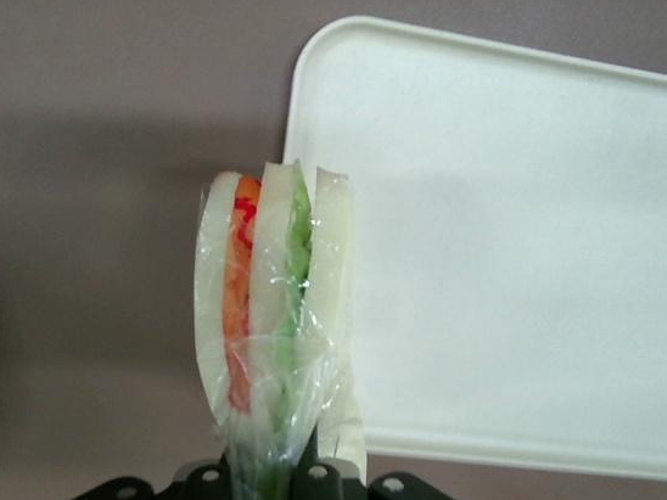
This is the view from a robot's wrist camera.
Question: distance from camera to the spot at pixel (628, 399)?
Answer: 12.9 inches

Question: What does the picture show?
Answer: A black gripper holds a sandwich in clear plastic wrap beside an empty white tray on a brownish-grey surface.

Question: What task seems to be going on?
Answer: The gripper seems to be moving a wrapped sandwich to or from a white tray.

Question: Would you say the spot at pixel (17, 425) lies more than 18 inches from where the camera is? Yes or no?
Answer: No

Question: The sandwich at (269, 321) or the spot at pixel (138, 292): which one is farther away from the camera?
Answer: The spot at pixel (138, 292)

Question: I need to know if the spot at pixel (392, 443) is closer than 20 inches to the camera. Yes or no?
Answer: Yes

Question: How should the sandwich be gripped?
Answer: Gently, without squashing it.

